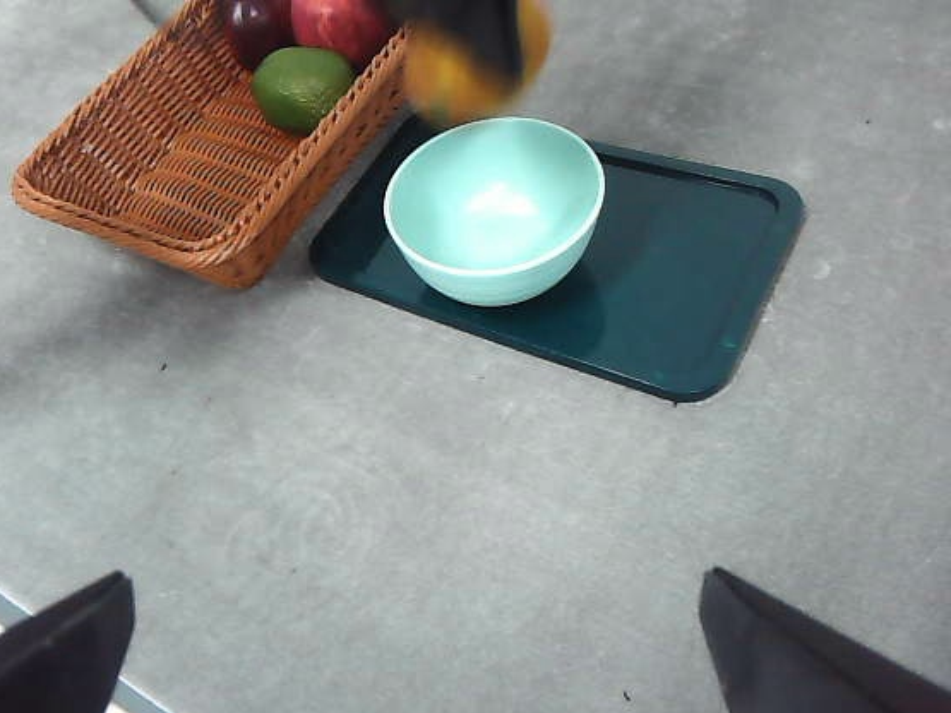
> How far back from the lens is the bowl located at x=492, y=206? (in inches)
18.6 in
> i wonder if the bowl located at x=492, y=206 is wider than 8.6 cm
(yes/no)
Yes
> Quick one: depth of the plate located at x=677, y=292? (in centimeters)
43.1 cm
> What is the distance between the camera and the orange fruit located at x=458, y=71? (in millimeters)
314 mm
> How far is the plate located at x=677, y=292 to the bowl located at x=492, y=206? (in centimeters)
12.2 cm
